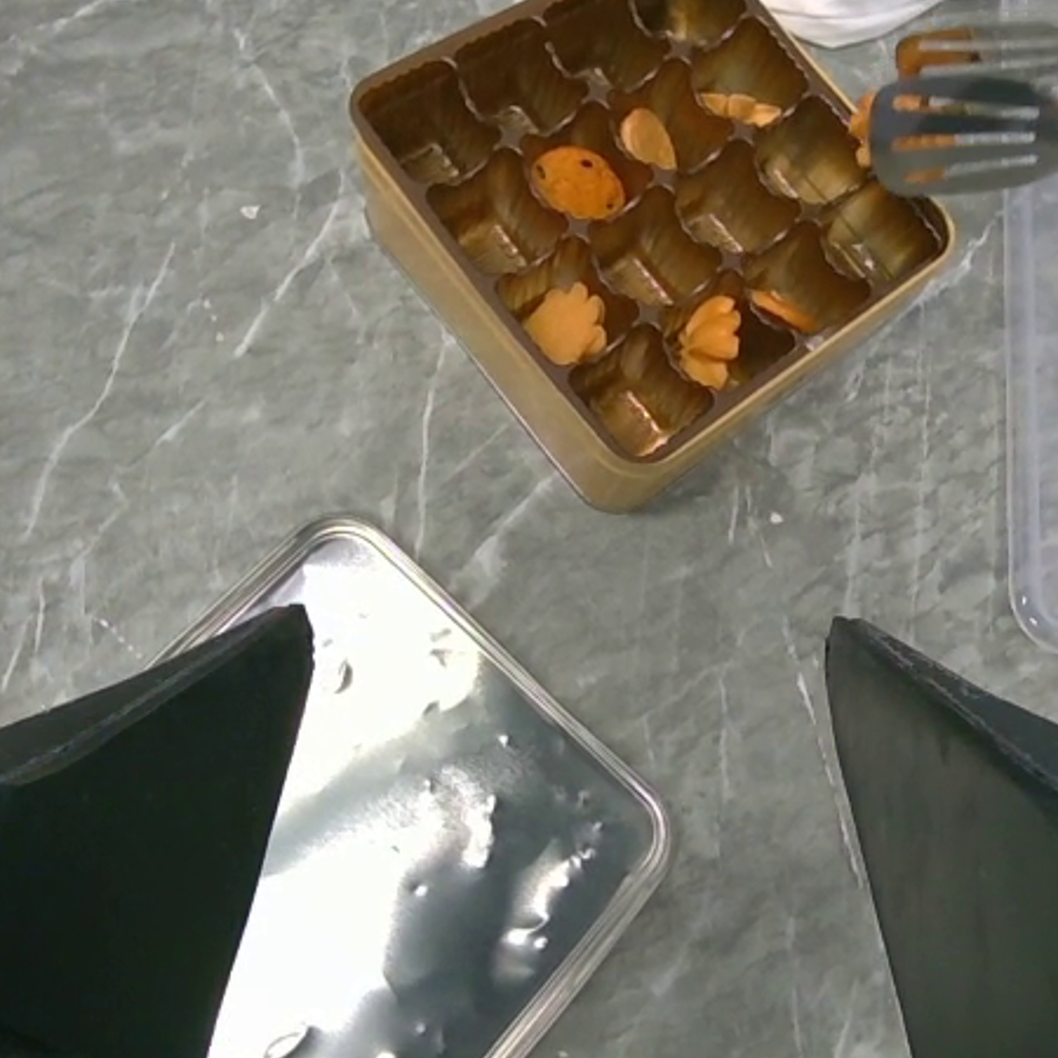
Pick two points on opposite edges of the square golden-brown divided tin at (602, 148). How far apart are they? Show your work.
Physical span ≈ 18.3 cm
Endpoints: (498, 15), (789, 387)
Apparent span = √((789 − 498)² + (387 − 15)²) = 472 px
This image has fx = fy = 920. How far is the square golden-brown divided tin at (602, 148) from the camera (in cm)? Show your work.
Distance = focal length × physical span / apparent span = 920 × 18.3 / 472 = 35.7 cm
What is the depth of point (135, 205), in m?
0.380
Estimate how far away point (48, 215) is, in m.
0.373
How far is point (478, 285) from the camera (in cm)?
32.7
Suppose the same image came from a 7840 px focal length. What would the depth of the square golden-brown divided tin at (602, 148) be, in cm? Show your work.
Distance = focal length × physical span / apparent span = 7840 × 18.3 / 472 = 304.0 cm
